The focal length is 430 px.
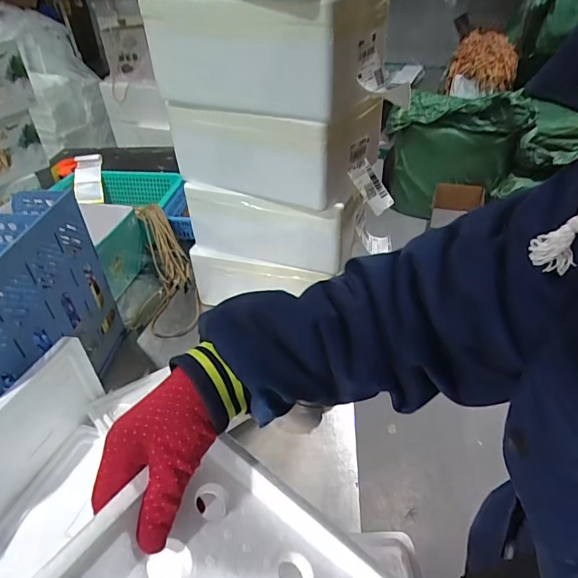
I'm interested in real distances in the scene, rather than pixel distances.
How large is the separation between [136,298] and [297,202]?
46.3cm

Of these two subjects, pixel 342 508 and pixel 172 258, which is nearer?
pixel 342 508

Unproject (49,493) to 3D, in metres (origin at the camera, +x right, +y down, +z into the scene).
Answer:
(-0.324, 0.277, 0.585)

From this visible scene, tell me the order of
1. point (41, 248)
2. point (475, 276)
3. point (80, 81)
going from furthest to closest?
point (80, 81) > point (41, 248) > point (475, 276)

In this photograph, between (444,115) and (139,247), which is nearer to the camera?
(139,247)

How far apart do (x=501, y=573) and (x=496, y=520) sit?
89mm

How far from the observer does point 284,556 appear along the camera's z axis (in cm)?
33.4

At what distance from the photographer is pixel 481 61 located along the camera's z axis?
1929mm

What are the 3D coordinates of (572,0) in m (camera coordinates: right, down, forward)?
(1.138, -1.159, 1.735)

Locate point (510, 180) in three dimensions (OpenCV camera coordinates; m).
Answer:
(1.018, -0.499, 1.982)

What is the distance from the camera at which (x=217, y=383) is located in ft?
1.044

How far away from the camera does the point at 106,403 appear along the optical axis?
674 mm

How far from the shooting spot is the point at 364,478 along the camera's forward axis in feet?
4.395

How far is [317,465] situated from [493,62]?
2007 mm

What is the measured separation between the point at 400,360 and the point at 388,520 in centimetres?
116.1

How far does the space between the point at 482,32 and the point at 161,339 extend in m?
2.018

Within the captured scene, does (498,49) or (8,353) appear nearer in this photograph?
(8,353)

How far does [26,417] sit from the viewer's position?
1.818 ft

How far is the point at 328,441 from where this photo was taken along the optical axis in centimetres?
66.9

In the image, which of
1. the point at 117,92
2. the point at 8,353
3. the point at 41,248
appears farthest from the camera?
the point at 117,92

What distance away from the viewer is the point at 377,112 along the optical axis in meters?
0.686

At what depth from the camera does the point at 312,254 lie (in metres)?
0.747

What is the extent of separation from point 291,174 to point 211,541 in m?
0.477
